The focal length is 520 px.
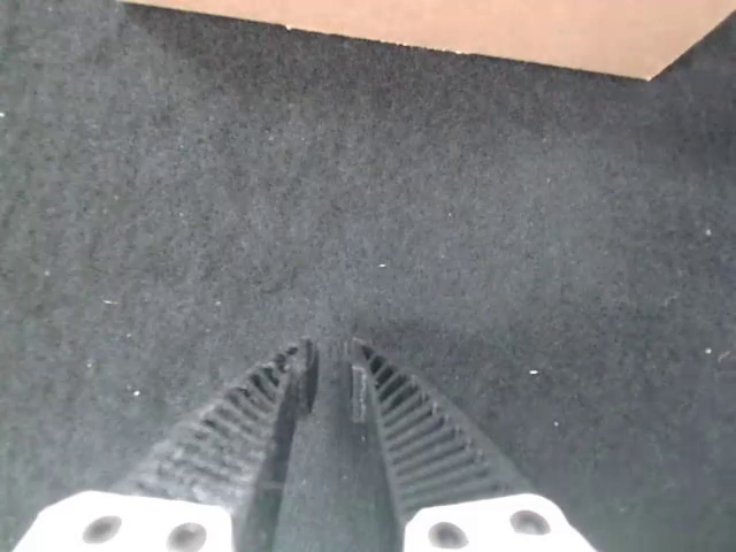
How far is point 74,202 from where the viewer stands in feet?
0.503

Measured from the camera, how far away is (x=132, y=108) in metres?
0.156

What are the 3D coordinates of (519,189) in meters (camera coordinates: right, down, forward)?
(0.046, -0.024, 0.154)

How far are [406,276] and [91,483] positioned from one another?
0.341 feet

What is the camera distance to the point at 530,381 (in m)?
0.147

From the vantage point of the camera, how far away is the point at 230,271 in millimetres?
151

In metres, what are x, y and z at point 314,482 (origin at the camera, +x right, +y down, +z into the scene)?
(-0.013, 0.059, 0.144)

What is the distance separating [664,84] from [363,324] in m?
0.115

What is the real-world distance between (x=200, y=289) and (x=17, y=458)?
68mm

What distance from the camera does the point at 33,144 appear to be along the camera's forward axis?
0.156 metres

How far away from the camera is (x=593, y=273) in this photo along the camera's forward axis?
0.151 metres

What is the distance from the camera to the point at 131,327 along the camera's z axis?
0.488ft

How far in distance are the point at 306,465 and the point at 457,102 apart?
11.4 cm

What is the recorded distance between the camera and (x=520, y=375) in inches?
5.78

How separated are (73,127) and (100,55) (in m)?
0.023

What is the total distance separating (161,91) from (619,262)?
14.4 centimetres

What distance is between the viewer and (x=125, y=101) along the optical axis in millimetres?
157

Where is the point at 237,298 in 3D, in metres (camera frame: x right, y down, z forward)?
(-0.036, 0.008, 0.150)
